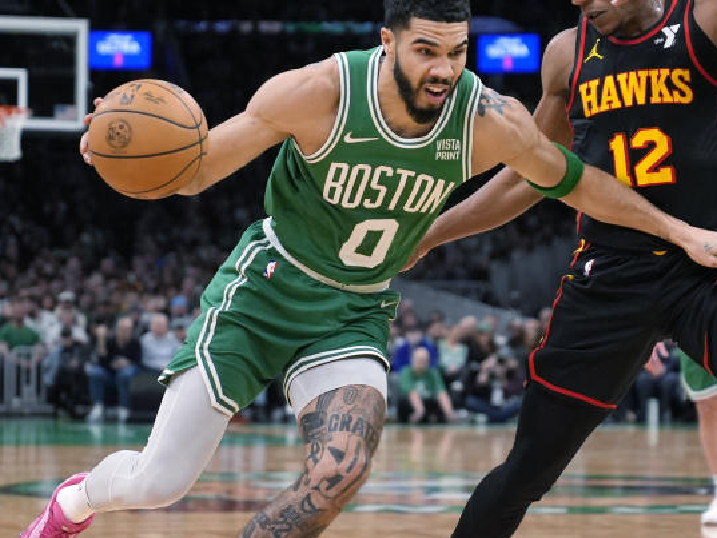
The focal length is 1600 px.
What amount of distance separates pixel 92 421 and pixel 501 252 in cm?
1281

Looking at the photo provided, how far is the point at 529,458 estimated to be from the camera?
506cm

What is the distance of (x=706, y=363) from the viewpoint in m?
4.90

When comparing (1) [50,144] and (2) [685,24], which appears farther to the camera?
(1) [50,144]

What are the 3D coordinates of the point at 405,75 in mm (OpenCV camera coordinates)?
(135, -557, 4631)

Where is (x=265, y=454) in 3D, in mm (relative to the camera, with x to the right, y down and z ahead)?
(-873, 1734, 14971)

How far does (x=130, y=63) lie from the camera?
3313 centimetres

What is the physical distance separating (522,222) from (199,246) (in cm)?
725

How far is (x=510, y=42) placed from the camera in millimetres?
35009

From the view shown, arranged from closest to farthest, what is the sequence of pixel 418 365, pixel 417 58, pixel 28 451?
1. pixel 417 58
2. pixel 28 451
3. pixel 418 365

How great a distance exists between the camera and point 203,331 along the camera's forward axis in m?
4.79

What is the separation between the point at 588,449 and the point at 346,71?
41.1ft

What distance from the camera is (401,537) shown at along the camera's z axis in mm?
8535

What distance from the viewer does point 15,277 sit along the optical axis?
2569 cm

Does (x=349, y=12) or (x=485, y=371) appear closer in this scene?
(x=485, y=371)

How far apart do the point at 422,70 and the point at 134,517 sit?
5541mm

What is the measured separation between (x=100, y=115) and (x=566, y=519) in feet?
19.1

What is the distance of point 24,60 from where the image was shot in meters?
18.5

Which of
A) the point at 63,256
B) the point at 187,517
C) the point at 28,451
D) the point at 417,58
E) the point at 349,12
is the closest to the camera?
the point at 417,58

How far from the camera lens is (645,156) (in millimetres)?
5070

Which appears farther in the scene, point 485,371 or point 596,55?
point 485,371

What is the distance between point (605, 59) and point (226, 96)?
29181 mm

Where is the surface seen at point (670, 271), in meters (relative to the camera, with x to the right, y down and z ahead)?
(0.97, 0.01, 4.97)
